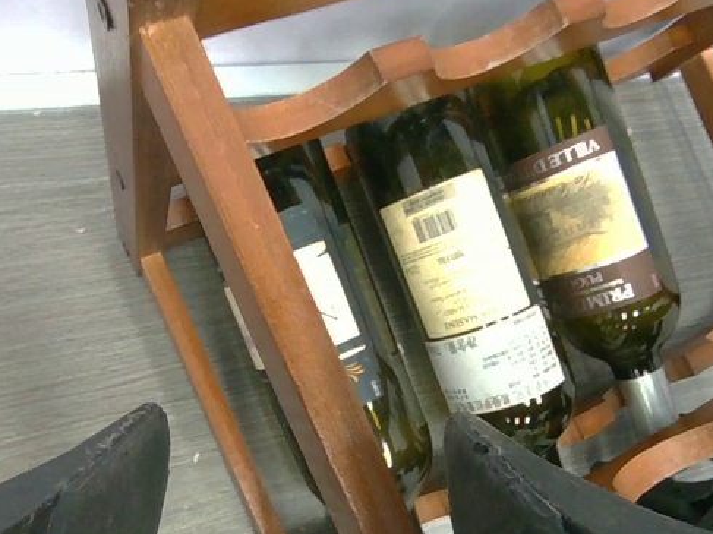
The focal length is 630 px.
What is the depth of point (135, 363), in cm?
36.0
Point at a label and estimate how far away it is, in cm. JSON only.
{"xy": [571, 201], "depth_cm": 35.9}
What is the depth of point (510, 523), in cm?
9.7
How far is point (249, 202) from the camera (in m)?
0.132
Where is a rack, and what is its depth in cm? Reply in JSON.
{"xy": [188, 141], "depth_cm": 13.0}
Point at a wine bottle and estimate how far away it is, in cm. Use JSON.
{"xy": [558, 138], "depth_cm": 35.5}
